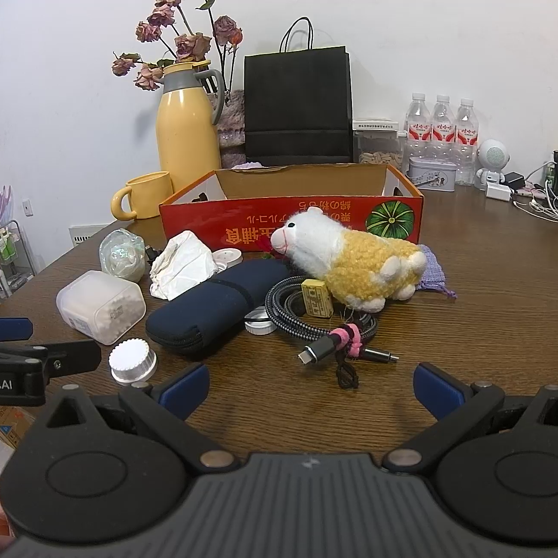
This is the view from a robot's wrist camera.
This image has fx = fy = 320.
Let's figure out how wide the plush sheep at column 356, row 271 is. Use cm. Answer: Approximately 5.4 cm
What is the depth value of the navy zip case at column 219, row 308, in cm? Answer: Approximately 23.3 cm
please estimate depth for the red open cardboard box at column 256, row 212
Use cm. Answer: Approximately 36.0 cm
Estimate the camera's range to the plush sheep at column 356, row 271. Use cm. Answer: Approximately 23.2 cm
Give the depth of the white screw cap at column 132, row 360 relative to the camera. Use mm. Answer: Approximately 209 mm
